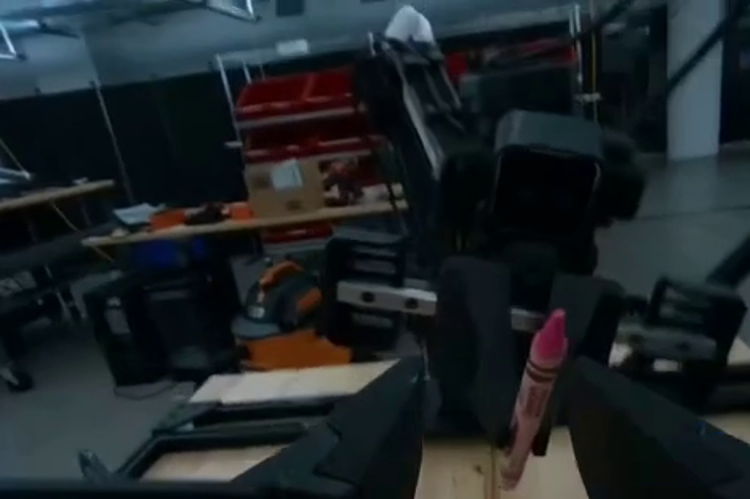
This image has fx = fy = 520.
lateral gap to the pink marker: right: 15 millimeters
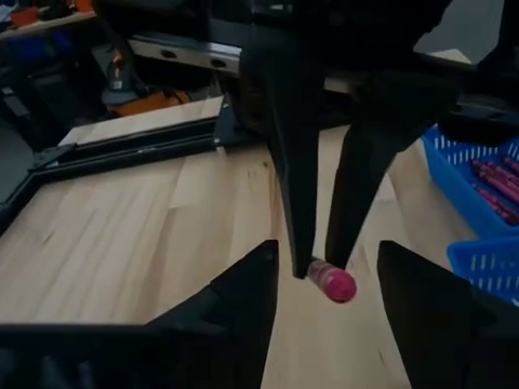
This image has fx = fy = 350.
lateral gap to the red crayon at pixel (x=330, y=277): left: 2 millimeters
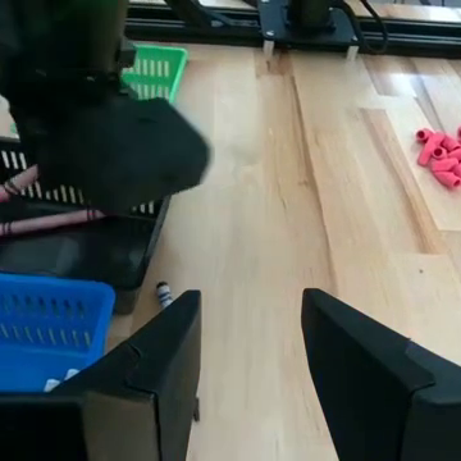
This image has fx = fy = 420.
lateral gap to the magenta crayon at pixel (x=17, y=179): left: 156 millimeters
